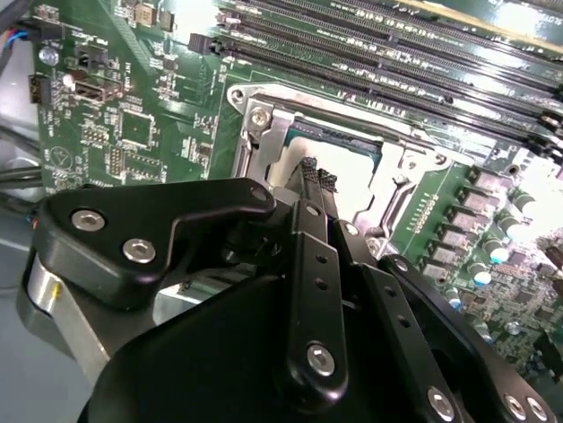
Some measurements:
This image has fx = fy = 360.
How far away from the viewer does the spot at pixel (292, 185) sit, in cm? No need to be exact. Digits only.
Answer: 15
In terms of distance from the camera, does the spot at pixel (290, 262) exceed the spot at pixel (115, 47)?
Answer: No
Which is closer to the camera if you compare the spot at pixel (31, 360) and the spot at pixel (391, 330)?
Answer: spot at pixel (391, 330)
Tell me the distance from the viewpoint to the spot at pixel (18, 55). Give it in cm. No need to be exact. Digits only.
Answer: 17
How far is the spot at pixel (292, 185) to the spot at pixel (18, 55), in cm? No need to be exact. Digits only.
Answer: 15
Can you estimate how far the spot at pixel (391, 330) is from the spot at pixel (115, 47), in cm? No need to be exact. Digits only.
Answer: 16
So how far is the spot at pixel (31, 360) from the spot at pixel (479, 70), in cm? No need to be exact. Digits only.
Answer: 23
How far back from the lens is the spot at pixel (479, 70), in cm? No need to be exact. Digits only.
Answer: 14
